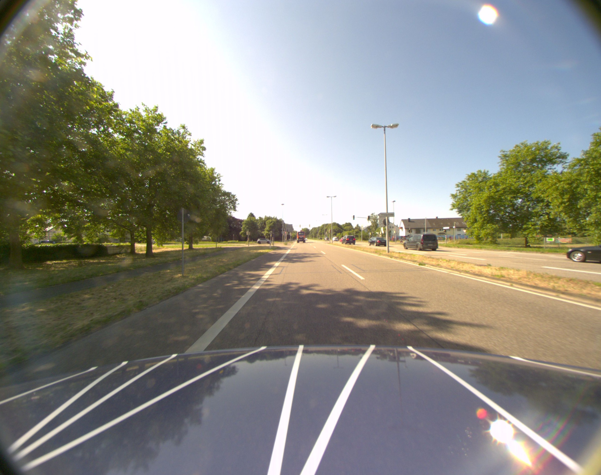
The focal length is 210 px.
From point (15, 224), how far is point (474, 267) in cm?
2057

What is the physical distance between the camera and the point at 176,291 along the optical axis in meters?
6.87

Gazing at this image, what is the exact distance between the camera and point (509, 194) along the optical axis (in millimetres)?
31719

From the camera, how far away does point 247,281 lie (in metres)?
8.53

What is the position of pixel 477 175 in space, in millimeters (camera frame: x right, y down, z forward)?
(29294, -10652, 35073)

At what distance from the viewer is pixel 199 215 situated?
2177cm

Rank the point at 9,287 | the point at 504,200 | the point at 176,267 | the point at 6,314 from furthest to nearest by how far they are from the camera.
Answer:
the point at 504,200 → the point at 176,267 → the point at 9,287 → the point at 6,314

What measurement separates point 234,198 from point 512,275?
37883mm

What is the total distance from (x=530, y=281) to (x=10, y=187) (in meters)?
19.2

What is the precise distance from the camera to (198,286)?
7865 mm

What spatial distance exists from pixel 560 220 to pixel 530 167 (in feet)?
29.2

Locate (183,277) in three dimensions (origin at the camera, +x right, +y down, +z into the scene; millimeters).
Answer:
(-4920, 1570, 8797)

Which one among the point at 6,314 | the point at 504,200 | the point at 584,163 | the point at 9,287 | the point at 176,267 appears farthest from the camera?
the point at 504,200

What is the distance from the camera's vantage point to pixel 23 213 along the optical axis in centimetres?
883

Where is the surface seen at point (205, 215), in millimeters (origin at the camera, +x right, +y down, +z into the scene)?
(-9500, -2373, 20837)

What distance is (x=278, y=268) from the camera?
11.7 m

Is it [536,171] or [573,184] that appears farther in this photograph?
[536,171]

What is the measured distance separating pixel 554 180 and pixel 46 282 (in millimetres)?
43090

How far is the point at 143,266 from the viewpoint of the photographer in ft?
46.7

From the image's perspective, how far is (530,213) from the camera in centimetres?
3029

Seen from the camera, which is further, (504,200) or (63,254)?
(504,200)

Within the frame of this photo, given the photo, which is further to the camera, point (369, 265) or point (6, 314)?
point (369, 265)

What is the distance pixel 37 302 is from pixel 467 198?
170 feet
